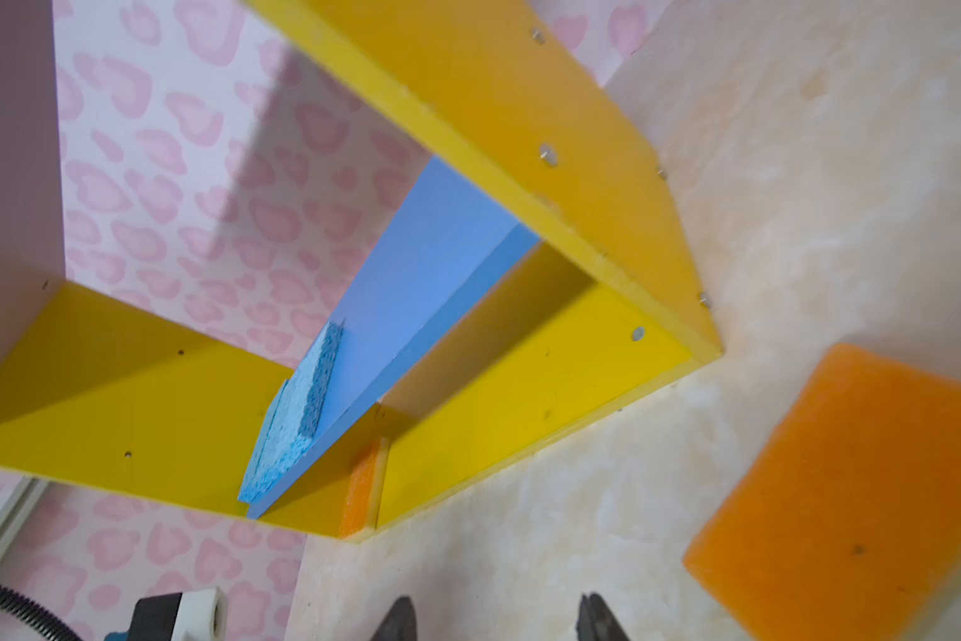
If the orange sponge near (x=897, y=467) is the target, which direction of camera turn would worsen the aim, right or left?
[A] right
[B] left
B

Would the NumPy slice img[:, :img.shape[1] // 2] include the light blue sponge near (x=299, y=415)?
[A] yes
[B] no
A

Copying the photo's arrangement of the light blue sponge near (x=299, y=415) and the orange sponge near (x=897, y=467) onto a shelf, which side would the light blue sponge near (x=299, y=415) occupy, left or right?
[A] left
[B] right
A

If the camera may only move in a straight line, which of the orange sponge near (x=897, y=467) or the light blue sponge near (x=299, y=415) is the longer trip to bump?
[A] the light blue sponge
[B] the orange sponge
A

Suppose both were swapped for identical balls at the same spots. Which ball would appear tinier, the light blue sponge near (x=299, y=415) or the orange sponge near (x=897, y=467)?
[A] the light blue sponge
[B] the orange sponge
A

